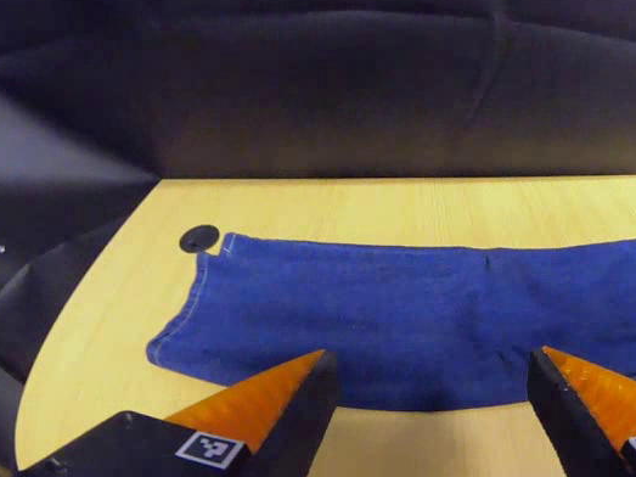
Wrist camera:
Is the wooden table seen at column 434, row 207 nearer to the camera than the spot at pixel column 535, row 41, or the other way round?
spot at pixel column 535, row 41
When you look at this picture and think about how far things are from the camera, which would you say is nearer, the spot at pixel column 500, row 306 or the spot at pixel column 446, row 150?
spot at pixel column 500, row 306
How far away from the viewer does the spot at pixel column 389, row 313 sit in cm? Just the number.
34.6
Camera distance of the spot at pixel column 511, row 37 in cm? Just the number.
27.7
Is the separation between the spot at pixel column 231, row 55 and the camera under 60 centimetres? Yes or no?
yes
